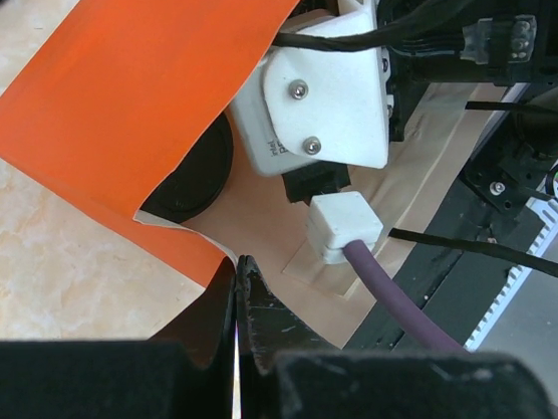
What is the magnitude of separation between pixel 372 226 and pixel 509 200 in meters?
0.366

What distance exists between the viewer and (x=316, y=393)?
0.032 metres

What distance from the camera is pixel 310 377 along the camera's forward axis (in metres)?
0.033

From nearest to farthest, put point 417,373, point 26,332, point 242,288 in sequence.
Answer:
point 417,373 → point 242,288 → point 26,332

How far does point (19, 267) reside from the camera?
1.101ft

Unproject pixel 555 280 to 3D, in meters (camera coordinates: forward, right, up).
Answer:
(0.459, 0.276, -0.071)

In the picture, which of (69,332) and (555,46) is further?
(69,332)

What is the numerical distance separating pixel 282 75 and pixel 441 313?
359mm

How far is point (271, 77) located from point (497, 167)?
390mm

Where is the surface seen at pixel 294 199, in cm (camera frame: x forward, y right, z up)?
(15.2, 0.5, 0.3)

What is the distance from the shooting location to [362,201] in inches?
5.79

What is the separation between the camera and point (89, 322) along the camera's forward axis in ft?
1.132

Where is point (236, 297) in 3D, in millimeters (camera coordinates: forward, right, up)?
(106, -11, -22)

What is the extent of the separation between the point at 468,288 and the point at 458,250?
1.46 inches

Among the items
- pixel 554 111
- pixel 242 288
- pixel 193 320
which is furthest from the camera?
pixel 554 111

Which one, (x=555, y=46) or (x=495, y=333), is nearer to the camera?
(x=555, y=46)

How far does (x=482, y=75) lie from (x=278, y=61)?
3.68 inches

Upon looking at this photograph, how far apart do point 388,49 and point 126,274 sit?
0.915 feet

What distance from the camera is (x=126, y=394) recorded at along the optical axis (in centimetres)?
3.0

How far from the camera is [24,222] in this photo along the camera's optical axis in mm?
341

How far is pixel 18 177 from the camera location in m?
0.344

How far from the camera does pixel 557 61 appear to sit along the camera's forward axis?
159mm

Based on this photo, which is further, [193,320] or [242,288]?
[242,288]
